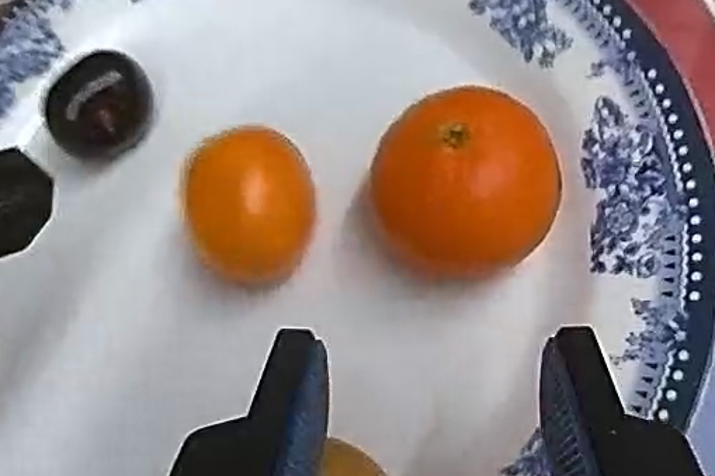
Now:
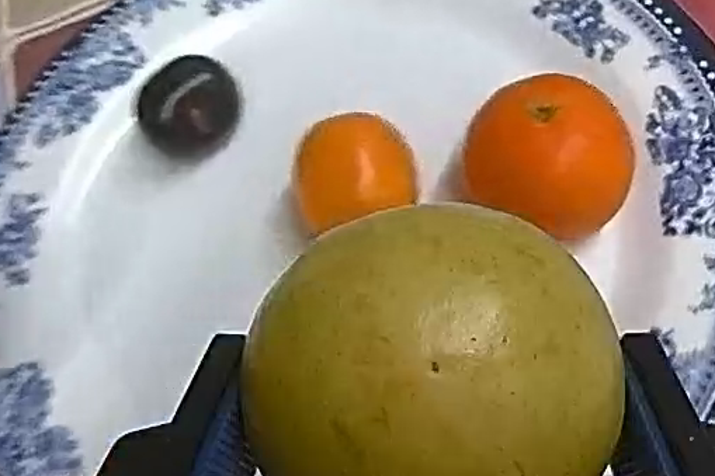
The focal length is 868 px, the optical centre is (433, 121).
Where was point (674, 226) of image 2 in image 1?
[604, 262]
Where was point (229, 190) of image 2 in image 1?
[130, 201]
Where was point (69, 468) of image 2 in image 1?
out of view
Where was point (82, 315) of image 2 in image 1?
out of view
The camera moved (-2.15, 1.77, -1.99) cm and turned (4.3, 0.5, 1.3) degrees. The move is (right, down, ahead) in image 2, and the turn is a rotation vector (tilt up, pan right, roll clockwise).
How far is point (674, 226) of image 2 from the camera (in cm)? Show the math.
In image 1: (604, 262)
Lens distortion: too large to triangulate
Estimated depth ≈ 19.8 cm
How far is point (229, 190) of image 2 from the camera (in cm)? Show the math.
In image 1: (130, 201)
Lens distortion: too large to triangulate
Estimated depth ≈ 22.9 cm
